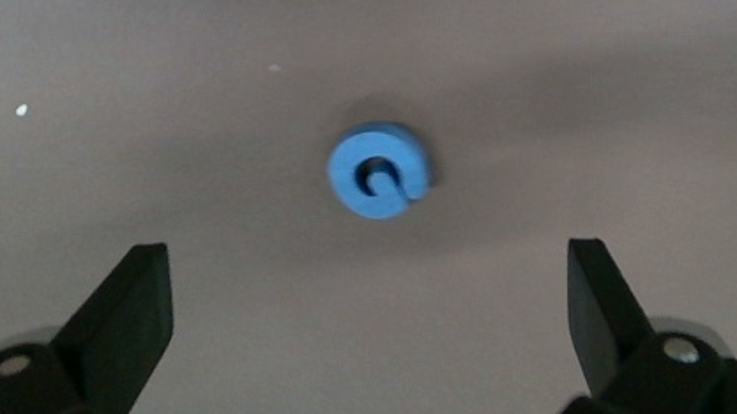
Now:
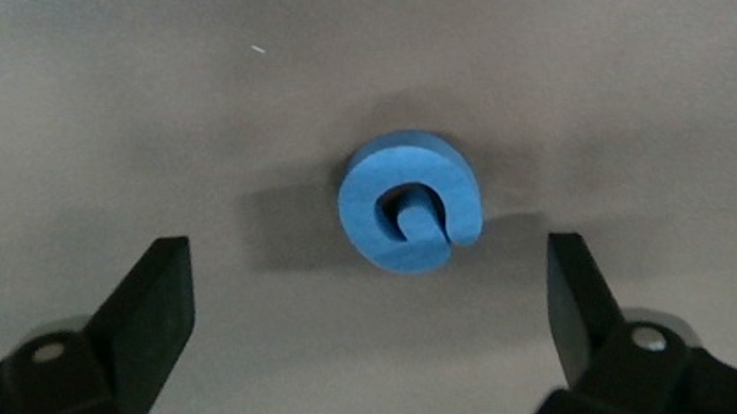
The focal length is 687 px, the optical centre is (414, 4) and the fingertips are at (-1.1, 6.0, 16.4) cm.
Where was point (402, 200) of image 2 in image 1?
[370, 168]
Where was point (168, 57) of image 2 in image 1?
[213, 67]
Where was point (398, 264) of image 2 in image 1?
[369, 210]
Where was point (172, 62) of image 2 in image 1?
[216, 68]
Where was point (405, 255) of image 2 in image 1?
[376, 205]
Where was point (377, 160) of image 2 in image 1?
[353, 141]
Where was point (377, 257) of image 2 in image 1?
[356, 207]
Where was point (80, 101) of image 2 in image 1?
[153, 102]
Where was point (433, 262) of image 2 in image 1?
[394, 208]
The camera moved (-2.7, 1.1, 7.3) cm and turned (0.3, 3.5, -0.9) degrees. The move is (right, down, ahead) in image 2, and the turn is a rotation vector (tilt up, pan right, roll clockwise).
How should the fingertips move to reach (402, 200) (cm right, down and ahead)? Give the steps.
Same point in image 1: (370, 168)
Lens distortion: small
Corrected for the turn = (370, 168) rotated by (-0.3, -3.5, 0.9) degrees = (325, 172)
Disparity in x = 325 - 402 = -77 px
Pixels from centre = 325 - 414 = -89 px
Depth = (focal length * move right - pixels from centre * move ahead) / disparity = (687 * (-2.7) - (-89) * 7.3) / (-77) = (-1854.9 - (-649.7)) / (-77) = -1205.2 / (-77) = 15.7 cm
Right of the camera = (x - centre x) * depth / focal length = (402 - 414) * 15.7 / 687 = -0.3 cm
Down from the camera = (y - centre y) * depth / focal length = (200 - 4) * 15.7 / 687 = 4.5 cm
Offset = (right, down, depth) - fingertips = (-0.3, 4.5, 15.7) - (-1.1, 6.0, 16.4) = (0.8, -1.5, -0.7) cm
If I closed now, would that point be between the fingertips? maybe
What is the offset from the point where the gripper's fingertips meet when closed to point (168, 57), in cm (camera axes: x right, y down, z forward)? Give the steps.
Same point in image 1: (213, 67)
Lens distortion: small, but there's too little parallax to triangulate reliably
Depth ≈ 15.6 cm
Right of the camera = (x - centre x) * depth / focal length = (168 - 414) * 15.6 / 687 = -5.6 cm
Down from the camera = (y - centre y) * depth / focal length = (57 - 4) * 15.6 / 687 = 1.2 cm
Offset = (right, down, depth) - fingertips = (-5.6, 1.2, 15.6) - (-1.1, 6.0, 16.4) = (-4.5, -4.8, -0.8) cm
If I closed now, would that point be between the fingertips? no
